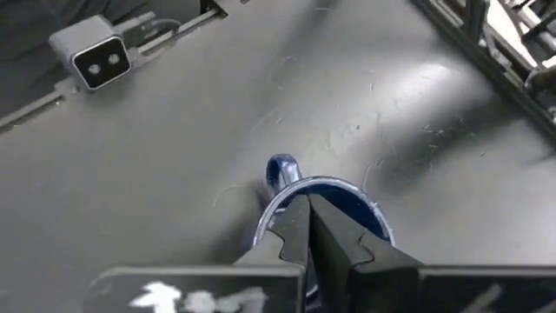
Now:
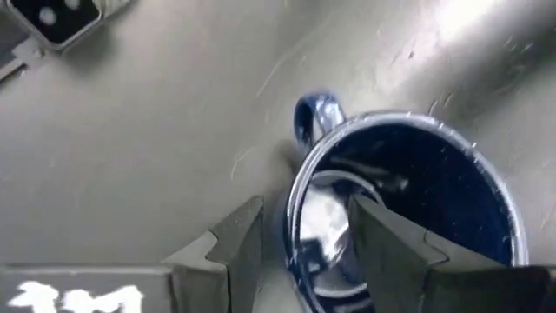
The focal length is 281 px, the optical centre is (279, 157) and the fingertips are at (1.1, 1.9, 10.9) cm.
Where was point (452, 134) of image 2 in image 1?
[364, 196]
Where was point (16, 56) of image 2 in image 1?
[57, 89]
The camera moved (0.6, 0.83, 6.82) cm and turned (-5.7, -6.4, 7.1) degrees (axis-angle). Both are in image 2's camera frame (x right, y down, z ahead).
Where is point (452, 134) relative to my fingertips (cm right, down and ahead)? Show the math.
Same point in image 1: (364, 196)
Lens distortion: small
Corrected for the turn = (364, 196) rotated by (5.7, 6.4, -7.1) degrees = (401, 156)
Parallax in x = 401 - 452 = -51 px
Pixels from centre = 401 - 279 = 122 px
Depth = (focal length · move right - pixels from centre · move ahead) / parallax = (281 · 0.6 - 122 · 6.82) / (-51) = (168.6 - 832.04) / (-51) = -663.44 / (-51) = 13.0 cm
Right of the camera = (x - centre x) · depth / focal length = (452 - 279) · 13.0 / 281 = 8.0 cm
Down from the camera = (y - centre y) · depth / focal length = (134 - 157) · 13.0 / 281 = -1.1 cm
From the fingertips = (right, down, depth) - fingertips = (8.0, -1.1, 13.0) - (1.1, 1.9, 10.9) = (6.9, -3.0, 2.1) cm
Between the fingers? no
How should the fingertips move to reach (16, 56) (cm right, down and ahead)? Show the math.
Same point in image 1: (57, 89)
Lens distortion: small
Corrected for the turn = (57, 89) rotated by (5.7, 6.4, -7.1) degrees = (92, 90)
Parallax in x = 92 - 16 = 76 px
Pixels from centre = 92 - 279 = -187 px
Depth = (focal length · move right - pixels from centre · move ahead) / parallax = (281 · 0.6 - (-187) · 6.82) / 76 = (168.6 - (-1275.34)) / 76 = 1443.94 / 76 = 19.0 cm
Right of the camera ≈ -18.0 cm
Down from the camera ≈ -6.9 cm
From the fingertips = (right, down, depth) - fingertips = (-18.0, -6.9, 19.0) - (1.1, 1.9, 10.9) = (-19.1, -8.8, 8.1) cm
Between the fingers? no
